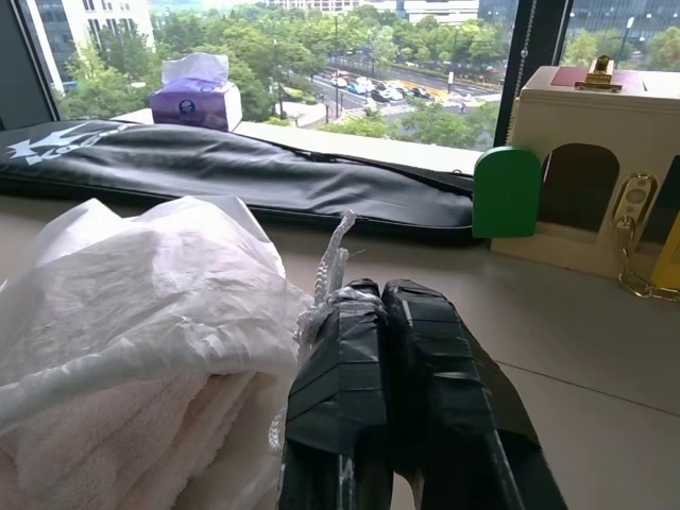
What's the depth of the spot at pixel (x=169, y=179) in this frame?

Approx. 45.3 cm.

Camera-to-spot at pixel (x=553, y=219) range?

Approx. 32.5 cm.

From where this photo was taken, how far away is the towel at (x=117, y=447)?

Approx. 14.6 cm.

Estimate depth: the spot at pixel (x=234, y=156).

Approx. 48.2 cm.

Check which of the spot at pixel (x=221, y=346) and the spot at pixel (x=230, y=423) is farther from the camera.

The spot at pixel (x=230, y=423).

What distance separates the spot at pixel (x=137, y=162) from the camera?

Approx. 48.2 cm.

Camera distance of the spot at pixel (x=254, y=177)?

Approx. 45.2 cm.

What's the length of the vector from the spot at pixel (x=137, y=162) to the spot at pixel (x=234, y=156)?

Approx. 11.2 cm.

